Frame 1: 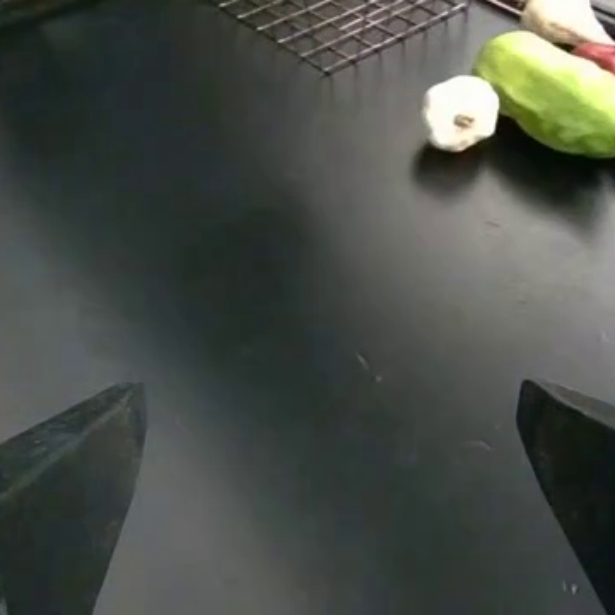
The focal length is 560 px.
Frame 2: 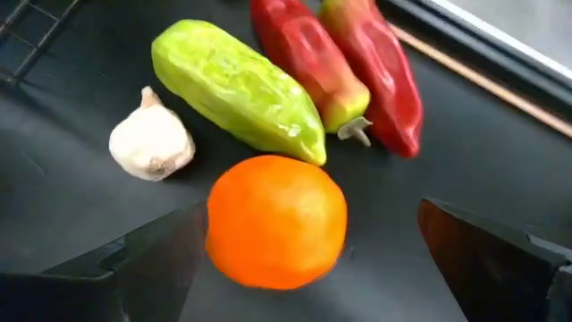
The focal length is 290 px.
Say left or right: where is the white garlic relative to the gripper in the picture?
left
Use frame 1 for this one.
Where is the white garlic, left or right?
right
